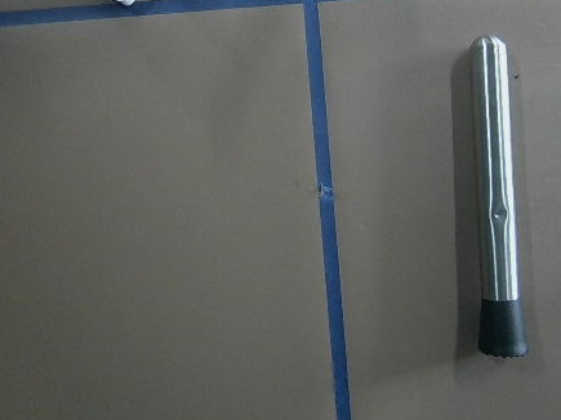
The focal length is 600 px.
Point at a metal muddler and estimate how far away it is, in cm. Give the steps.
Location: (503, 338)
Edge pixels: (495, 37), (503, 355)
Span in pixels = √((503 - 495)² + (355 - 37)²) = 318 px
Actual span ≈ 20.5 cm
Distance = focal length × actual span / span in pixels = 600 × 20.5 / 318 = 38.7 cm
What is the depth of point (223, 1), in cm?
40.7
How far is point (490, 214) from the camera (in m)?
0.391
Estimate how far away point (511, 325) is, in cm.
38.5
